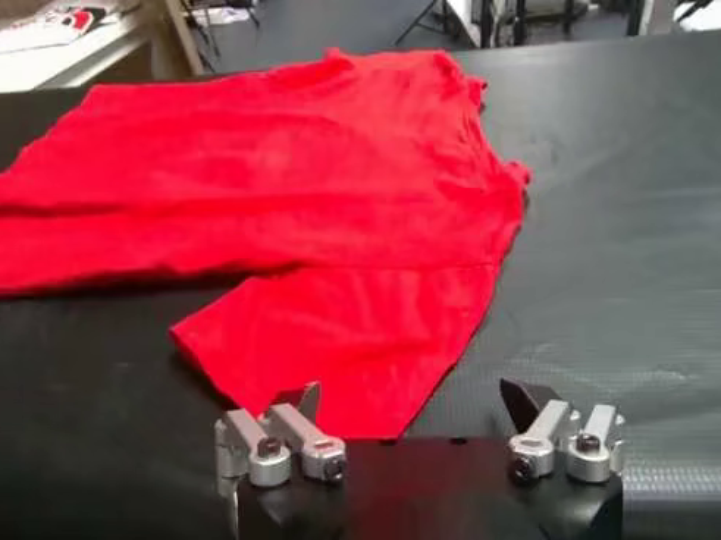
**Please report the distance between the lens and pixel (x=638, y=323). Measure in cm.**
about 25.2 centimeters

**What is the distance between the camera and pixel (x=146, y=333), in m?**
about 0.309 meters

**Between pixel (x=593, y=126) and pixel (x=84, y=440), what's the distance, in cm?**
about 44.1 centimeters

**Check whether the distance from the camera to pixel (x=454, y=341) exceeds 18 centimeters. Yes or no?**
yes

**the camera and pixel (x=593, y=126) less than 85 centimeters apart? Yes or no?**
yes

